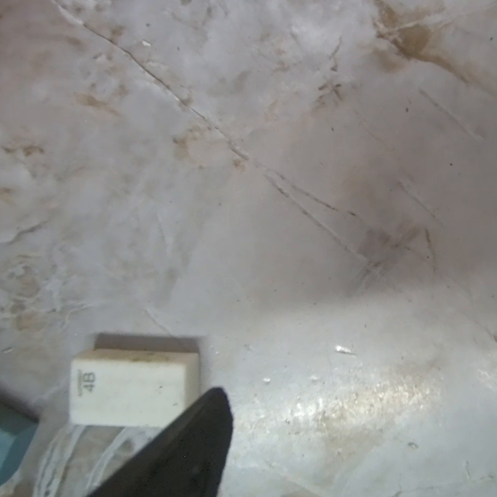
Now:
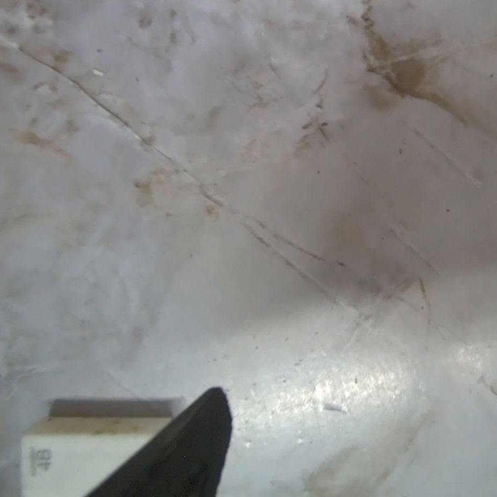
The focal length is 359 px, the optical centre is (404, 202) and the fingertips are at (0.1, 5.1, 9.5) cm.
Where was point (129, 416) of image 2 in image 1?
[162, 350]
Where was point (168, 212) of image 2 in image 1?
[201, 164]
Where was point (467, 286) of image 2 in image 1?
[470, 236]
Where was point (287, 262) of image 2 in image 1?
[303, 211]
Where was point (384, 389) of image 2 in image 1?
[392, 334]
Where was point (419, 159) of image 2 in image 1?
[424, 116]
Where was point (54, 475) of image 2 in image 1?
[96, 396]
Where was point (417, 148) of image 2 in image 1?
[423, 107]
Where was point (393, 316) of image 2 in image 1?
[400, 264]
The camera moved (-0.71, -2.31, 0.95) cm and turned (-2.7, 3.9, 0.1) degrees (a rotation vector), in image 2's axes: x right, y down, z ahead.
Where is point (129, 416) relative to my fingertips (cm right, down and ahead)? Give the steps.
Same point in image 1: (162, 350)
Lens distortion: small
With the camera's turn undone = (162, 350) rotated by (2.7, -3.9, -0.1) degrees = (130, 338)
Parallax in y = 338 − 416 = -78 px
Pixels from centre = 338 − 202 = 136 px
Depth = (focal length × move down − pixels from centre × move ahead) / parallax = (359 × (-2.31) − 136 × 0.95) / (-78) = (-829.29 − 129.2) / (-78) = -958.49 / (-78) = 12.3 cm
Right of the camera ≈ -9.4 cm
Down from the camera ≈ 6.9 cm
From the fingertips = (right, down, depth) − fingertips = (-9.4, 6.9, 12.3) − (0.1, 5.1, 9.5) = (-9.5, 1.8, 2.8) cm
Between the fingers? no
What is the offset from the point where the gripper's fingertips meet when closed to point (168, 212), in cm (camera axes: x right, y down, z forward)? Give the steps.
Same point in image 1: (201, 164)
Lens distortion: small
With the camera's turn undone = (201, 164) rotated by (2.7, -3.9, -0.1) degrees = (166, 145)
Parallax in y = 145 − 212 = -67 px
Pixels from centre = 145 − 202 = -57 px
Depth = (focal length × move down − pixels from centre × move ahead) / parallax = (359 × (-2.31) − (-57) × 0.95) / (-67) = (-829.29 − (-54.15)) / (-67) = -775.14 / (-67) = 11.6 cm
Right of the camera = (x − centre x) × depth / focal length = (168 − 404) × 11.6 / 359 = -7.6 cm
Down from the camera = (y − centre y) × depth / focal length = (212 − 202) × 11.6 / 359 = 0.3 cm
From the fingertips = (right, down, depth) − fingertips = (-7.6, 0.3, 11.6) − (0.1, 5.1, 9.5) = (-7.7, -4.8, 2.1) cm
Between the fingers? no
